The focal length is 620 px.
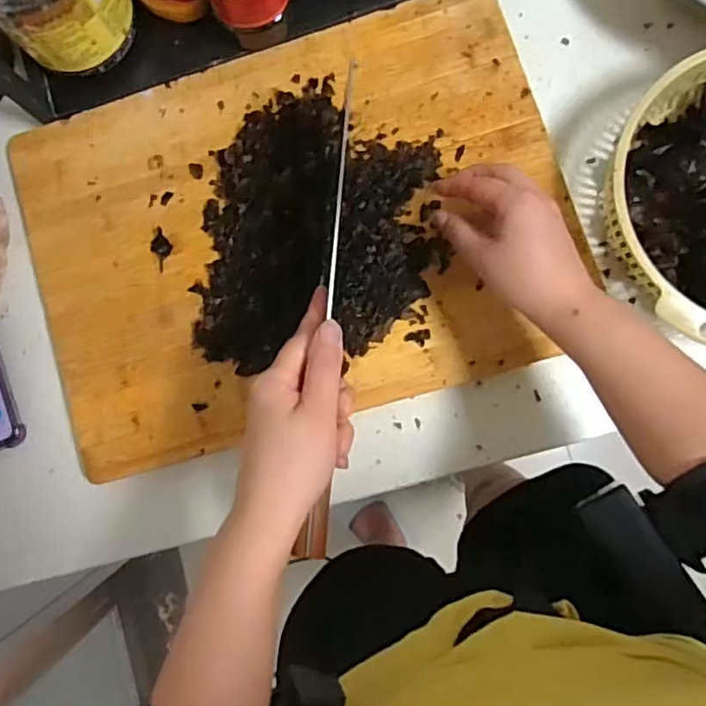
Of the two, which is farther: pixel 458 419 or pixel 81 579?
pixel 81 579

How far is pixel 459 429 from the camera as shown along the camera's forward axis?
50.6 centimetres

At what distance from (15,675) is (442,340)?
2.498 ft

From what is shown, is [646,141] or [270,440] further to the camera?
[646,141]

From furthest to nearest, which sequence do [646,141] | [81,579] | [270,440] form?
[81,579] > [646,141] > [270,440]

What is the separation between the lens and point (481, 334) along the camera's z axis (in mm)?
482

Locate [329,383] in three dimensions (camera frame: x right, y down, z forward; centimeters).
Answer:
(-1.5, 1.6, 35.5)

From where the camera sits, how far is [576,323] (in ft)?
1.217

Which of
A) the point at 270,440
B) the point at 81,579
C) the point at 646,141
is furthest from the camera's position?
the point at 81,579

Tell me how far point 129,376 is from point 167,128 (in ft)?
0.697

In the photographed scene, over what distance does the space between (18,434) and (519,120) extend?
492 millimetres

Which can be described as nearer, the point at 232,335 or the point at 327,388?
the point at 327,388

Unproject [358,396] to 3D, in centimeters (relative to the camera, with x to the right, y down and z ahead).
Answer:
(0.2, 3.2, 48.7)

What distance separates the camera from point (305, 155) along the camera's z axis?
47.7 cm

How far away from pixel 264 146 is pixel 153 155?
0.326ft

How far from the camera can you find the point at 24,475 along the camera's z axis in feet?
1.703

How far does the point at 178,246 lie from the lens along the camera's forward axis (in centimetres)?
49.7

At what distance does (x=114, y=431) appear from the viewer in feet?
1.637

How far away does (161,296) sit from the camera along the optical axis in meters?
0.496

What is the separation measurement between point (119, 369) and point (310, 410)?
0.226 m

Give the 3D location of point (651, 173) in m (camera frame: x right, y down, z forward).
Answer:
(0.227, -0.140, 0.488)

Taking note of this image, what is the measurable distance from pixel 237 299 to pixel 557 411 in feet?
0.864

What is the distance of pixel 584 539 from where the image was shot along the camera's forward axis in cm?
59.0
